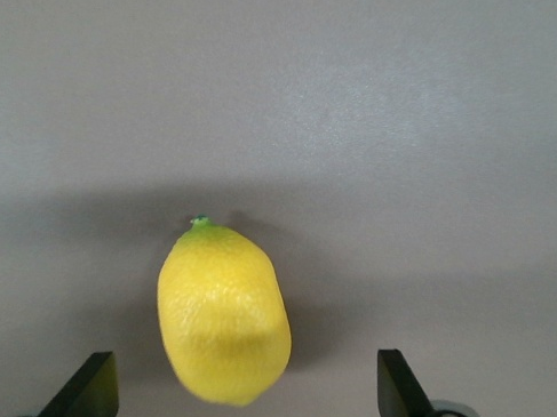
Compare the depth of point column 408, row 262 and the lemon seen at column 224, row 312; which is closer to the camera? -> It's the lemon seen at column 224, row 312.
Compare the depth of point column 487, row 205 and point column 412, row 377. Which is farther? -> I think point column 487, row 205.
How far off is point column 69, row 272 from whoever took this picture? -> 24.6 cm, roughly.
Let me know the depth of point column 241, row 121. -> Close to 23.6 cm.
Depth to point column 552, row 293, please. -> Close to 24.7 cm.
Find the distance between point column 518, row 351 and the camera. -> Around 25.1 cm.
